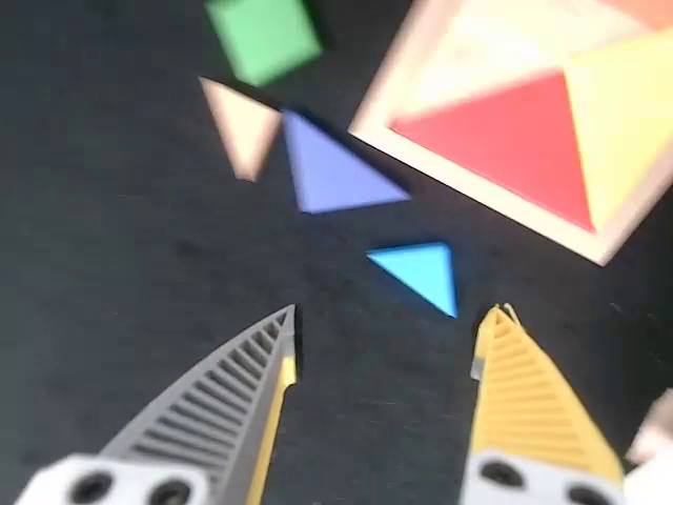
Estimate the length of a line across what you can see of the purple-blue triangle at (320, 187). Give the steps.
Real size ~ 3.6 cm
Edges: (302, 211), (350, 149)
Apparent size = sqrt((350 - 302)**2 + (211 - 149)**2) = 78 px
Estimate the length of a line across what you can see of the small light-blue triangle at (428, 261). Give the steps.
Real size ~ 2.5 cm
Edges: (409, 288), (442, 243)
Apparent size = sqrt((442 - 409)**2 + (288 - 243)**2) = 56 px
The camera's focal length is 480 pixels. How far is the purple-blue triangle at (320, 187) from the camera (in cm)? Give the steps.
Depth = focal length * real size / apparent size = 480 * 3.6 / 78 = 22.2 cm
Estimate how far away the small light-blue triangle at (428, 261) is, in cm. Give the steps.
Depth = focal length * real size / apparent size = 480 * 2.5 / 56 = 21.4 cm
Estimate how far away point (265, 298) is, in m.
0.248
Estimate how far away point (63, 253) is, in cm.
26.7
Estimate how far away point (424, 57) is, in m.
0.197
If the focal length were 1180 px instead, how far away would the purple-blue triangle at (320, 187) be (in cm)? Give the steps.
Depth = focal length * real size / apparent size = 1180 * 3.6 / 78 = 54.5 cm
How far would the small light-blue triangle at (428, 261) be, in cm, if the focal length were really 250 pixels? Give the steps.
Depth = focal length * real size / apparent size = 250 * 2.5 / 56 = 11.2 cm
